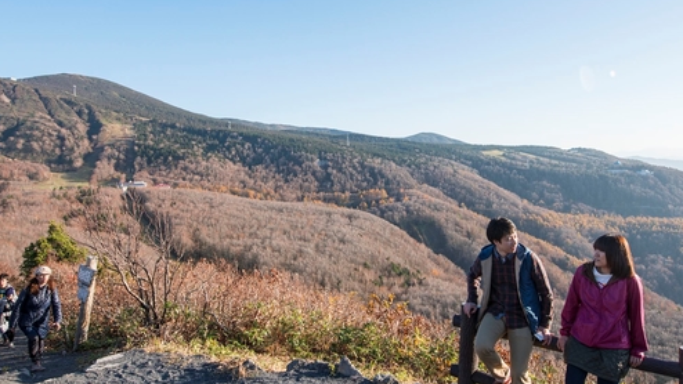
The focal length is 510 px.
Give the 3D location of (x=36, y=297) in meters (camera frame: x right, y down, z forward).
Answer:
(-4.87, 1.67, 8.24)

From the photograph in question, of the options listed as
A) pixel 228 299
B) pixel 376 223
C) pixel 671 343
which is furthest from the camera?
pixel 376 223

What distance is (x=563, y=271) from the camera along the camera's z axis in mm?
66174

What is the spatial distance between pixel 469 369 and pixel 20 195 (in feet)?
165

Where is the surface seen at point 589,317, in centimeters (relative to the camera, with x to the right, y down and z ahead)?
(188, 94, 396)

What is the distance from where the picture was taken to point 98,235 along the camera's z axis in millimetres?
9543

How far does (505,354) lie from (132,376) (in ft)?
16.1

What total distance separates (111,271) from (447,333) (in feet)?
23.1

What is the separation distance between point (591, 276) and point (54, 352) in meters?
9.48

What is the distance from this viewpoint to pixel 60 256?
17933 mm

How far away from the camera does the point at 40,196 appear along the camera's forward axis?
148 ft

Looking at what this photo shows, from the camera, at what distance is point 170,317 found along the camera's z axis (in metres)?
8.98

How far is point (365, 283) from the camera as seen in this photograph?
42470mm

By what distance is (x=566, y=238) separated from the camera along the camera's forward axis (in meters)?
78.9

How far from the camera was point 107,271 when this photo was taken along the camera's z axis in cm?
1090

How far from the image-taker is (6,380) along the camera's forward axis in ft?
25.1

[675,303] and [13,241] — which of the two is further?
[675,303]

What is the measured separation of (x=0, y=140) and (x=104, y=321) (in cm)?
8428

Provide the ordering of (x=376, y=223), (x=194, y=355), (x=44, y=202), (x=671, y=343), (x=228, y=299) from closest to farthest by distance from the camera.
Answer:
(x=194, y=355), (x=228, y=299), (x=671, y=343), (x=44, y=202), (x=376, y=223)

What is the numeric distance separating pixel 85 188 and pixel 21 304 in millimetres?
47227

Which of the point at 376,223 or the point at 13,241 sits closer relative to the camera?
the point at 13,241

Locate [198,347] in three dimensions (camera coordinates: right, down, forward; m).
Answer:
(-2.24, 2.40, 8.15)
